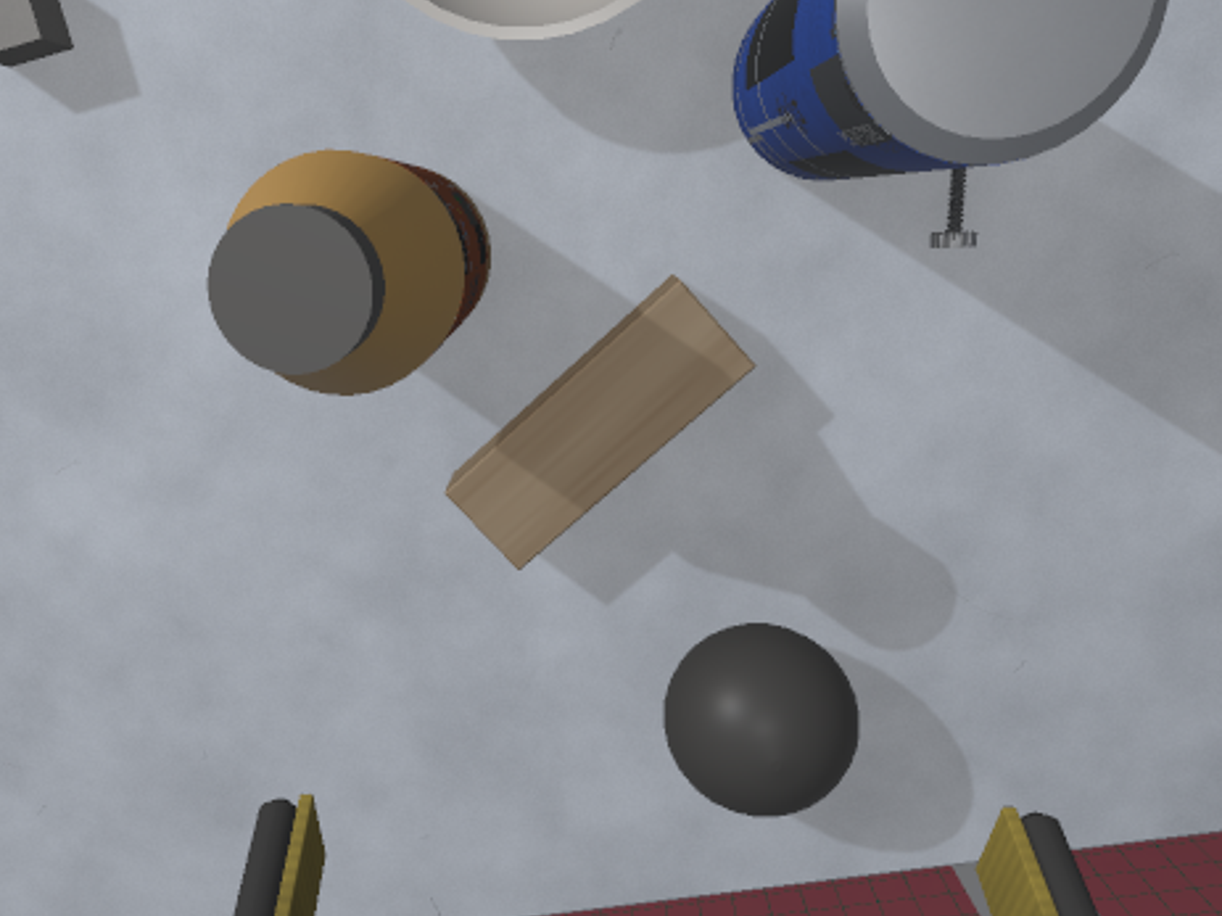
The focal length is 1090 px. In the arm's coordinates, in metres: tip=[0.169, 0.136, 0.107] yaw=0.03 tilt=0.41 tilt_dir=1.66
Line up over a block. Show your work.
Block: at (597, 423)
Spot straight below the gripper: (607, 487)
Error right in the image: about -0.002 m
Error up in the image: about 0.019 m
Image right, in the arm's axes = (cos(yaw), sin(yaw)) = (cos(0.03), sin(0.03)) = (1.000, 0.030)
Image up, in the arm's axes = (-sin(yaw), cos(yaw)) = (-0.030, 1.000)
Move = error right * image right + error up * image up = -0.002 * (1.000, 0.030) + 0.019 * (-0.030, 1.000) = (-0.003, 0.019) m
Target = tip + move = (0.169, 0.136) + (-0.003, 0.019) = (0.166, 0.155) m
Length of the move = sqrt((-0.003)^2 + 0.019^2) = 0.019 m
Lined up already (within 0.02 m)? 0.019 < 0.02, so yes
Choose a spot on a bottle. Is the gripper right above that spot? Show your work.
Bottle: at (331, 275)
Spot straight below the gripper: (607, 487)
Error right in the image: about -0.053 m
Error up in the image: about 0.067 m
Image right, in the arm's axes = (cos(yaw), sin(yaw)) = (cos(0.03), sin(0.03)) = (1.000, 0.030)
Image up, in the arm's axes = (-sin(yaw), cos(yaw)) = (-0.030, 1.000)
Move = error right * image right + error up * image up = -0.053 * (1.000, 0.030) + 0.067 * (-0.030, 1.000) = (-0.055, 0.065) m
Target = tip + move = (0.169, 0.136) + (-0.055, 0.065) = (0.114, 0.201) m
Length of the move = sqrt((-0.055)^2 + 0.065^2) = 0.085 m
Lined up (within 0.02 m)? 0.085 >= 0.02, so no
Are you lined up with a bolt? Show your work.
Bolt: at (954, 215)
Spot straight below the gripper: (607, 487)
Error right in the image: about 0.095 m
Error up in the image: about 0.074 m
Image right, in the arm's axes = (cos(yaw), sin(yaw)) = (cos(0.03), sin(0.03)) = (1.000, 0.030)
Image up, in the arm's axes = (-sin(yaw), cos(yaw)) = (-0.030, 1.000)
Move = error right * image right + error up * image up = 0.095 * (1.000, 0.030) + 0.074 * (-0.030, 1.000) = (0.093, 0.077) m
Target = tip + move = (0.169, 0.136) + (0.093, 0.077) = (0.262, 0.213) m
Length of the move = sqrt(0.093^2 + 0.077^2) = 0.121 m
Lined up (within 0.02 m)? 0.121 >= 0.02, so no
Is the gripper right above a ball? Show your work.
Ball: at (761, 719)
Spot straight below the gripper: (607, 487)
Error right in the image: about 0.042 m
Error up in the image: about -0.058 m
Image right, in the arm's axes = (cos(yaw), sin(yaw)) = (cos(0.03), sin(0.03)) = (1.000, 0.030)
Image up, in the arm's axes = (-sin(yaw), cos(yaw)) = (-0.030, 1.000)
Move = error right * image right + error up * image up = 0.042 * (1.000, 0.030) + (-0.058) * (-0.030, 1.000) = (0.044, -0.057) m
Target = tip + move = (0.169, 0.136) + (0.044, -0.057) = (0.213, 0.079) m
Length of the move = sqrt(0.044^2 + (-0.057)^2) = 0.072 m
Lined up (within 0.02 m)? 0.072 >= 0.02, so no
